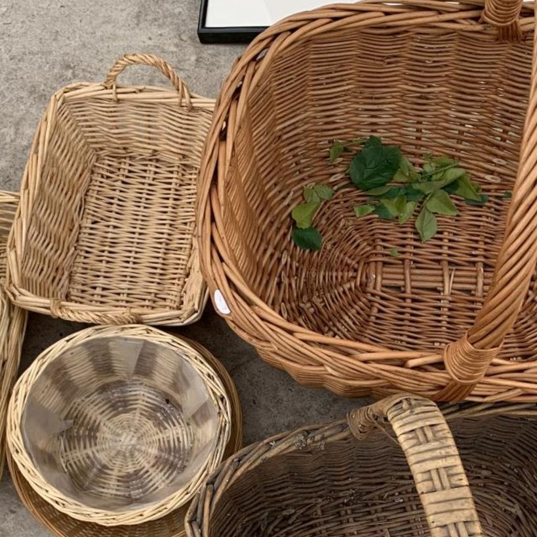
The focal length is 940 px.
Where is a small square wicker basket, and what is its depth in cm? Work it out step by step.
Location: (113, 205)
Opposite edges: (90, 321), (140, 54)
Apparent span = √((140 - 90)² + (321 - 54)²) = 272 px
Actual span ≈ 26.9 cm
Depth = focal length × actual span / apparent span = 940 × 26.9 / 272 = 93.0 cm
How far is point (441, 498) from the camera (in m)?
0.620
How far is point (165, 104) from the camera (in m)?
0.911
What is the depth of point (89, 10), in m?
1.035
